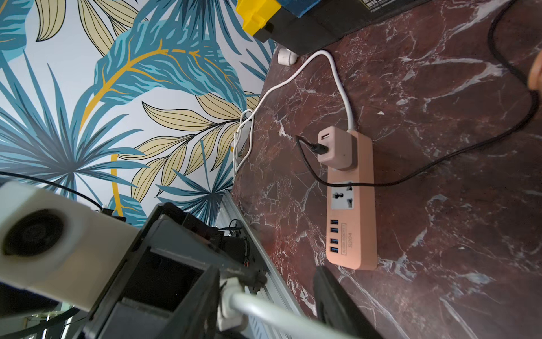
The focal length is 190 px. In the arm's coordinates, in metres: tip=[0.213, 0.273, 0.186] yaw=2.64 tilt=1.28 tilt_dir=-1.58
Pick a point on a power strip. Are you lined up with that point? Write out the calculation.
Power strip: at (351, 232)
Spot straight below the gripper: (430, 283)
Gap right in the image ~ -0.051 m
Gap up in the image ~ 0.049 m
Image right, in the arm's axes = (cos(yaw), sin(yaw)) = (cos(2.64), sin(2.64)) = (-0.877, 0.481)
Image up, in the arm's axes = (-sin(yaw), cos(yaw)) = (-0.481, -0.877)
Move = gap right * image right + gap up * image up = -0.051 * (-0.877, 0.481) + 0.049 * (-0.481, -0.877) = (0.021, -0.068) m
New position = tip + move = (0.213, 0.273) + (0.021, -0.068) = (0.234, 0.205) m
Distance to move = sqrt(0.021**2 + (-0.068)**2) = 0.071 m
Lined up (within 0.02 m)? 0.071 >= 0.02, so no
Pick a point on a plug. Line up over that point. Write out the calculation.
Plug: at (339, 141)
Spot straight below the gripper: (430, 283)
Gap right in the image ~ -0.014 m
Gap up in the image ~ 0.133 m
Image right, in the arm's axes = (cos(yaw), sin(yaw)) = (cos(2.64), sin(2.64)) = (-0.877, 0.481)
Image up, in the arm's axes = (-sin(yaw), cos(yaw)) = (-0.481, -0.877)
Move = gap right * image right + gap up * image up = -0.014 * (-0.877, 0.481) + 0.133 * (-0.481, -0.877) = (-0.052, -0.123) m
New position = tip + move = (0.213, 0.273) + (-0.052, -0.123) = (0.161, 0.150) m
Distance to move = sqrt((-0.052)**2 + (-0.123)**2) = 0.134 m
Lined up before moving (within 0.02 m)? 0.134 >= 0.02, so no
